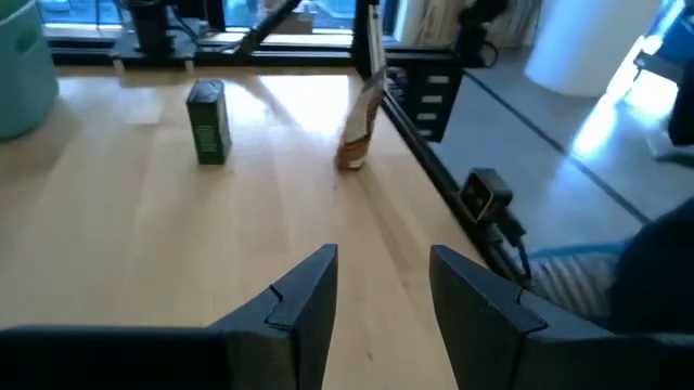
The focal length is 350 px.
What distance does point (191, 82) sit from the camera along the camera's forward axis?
1.851ft

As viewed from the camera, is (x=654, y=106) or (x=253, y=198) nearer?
(x=253, y=198)

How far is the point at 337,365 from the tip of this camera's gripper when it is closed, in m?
0.183

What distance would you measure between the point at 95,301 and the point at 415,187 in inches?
13.15

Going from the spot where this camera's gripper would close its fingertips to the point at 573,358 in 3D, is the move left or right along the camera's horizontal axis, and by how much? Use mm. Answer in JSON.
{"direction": "right", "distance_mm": 20}

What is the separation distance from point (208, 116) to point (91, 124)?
200 millimetres

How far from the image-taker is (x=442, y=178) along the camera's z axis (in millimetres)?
444

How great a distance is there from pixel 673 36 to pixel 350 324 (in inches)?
144.67

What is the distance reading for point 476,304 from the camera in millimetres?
73

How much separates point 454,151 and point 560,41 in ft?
5.388

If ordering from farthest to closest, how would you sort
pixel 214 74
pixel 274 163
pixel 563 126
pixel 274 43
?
pixel 563 126, pixel 274 43, pixel 214 74, pixel 274 163

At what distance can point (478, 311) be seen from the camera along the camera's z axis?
72 mm

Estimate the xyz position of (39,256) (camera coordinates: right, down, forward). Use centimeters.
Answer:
(-26.5, 4.9, 29.6)

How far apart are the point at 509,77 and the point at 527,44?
852 mm

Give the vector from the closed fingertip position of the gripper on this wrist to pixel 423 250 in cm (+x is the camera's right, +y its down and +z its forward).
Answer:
(6.4, 3.4, 24.4)

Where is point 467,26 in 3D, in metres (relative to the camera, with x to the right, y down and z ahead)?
(0.242, -0.354, 0.717)

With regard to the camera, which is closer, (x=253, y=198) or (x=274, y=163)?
(x=253, y=198)

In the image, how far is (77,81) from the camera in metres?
0.524

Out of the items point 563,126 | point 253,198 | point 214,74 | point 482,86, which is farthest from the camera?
point 482,86

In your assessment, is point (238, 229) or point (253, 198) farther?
point (253, 198)

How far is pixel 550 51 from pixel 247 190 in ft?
10.712

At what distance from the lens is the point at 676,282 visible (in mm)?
517

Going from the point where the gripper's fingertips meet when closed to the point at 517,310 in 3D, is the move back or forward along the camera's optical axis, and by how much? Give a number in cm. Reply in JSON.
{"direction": "back", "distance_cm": 4.5}

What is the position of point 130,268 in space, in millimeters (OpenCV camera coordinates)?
(-189, 60, 299)

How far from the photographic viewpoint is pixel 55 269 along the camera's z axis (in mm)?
290

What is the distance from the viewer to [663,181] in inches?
80.05

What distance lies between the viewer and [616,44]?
2.631 meters
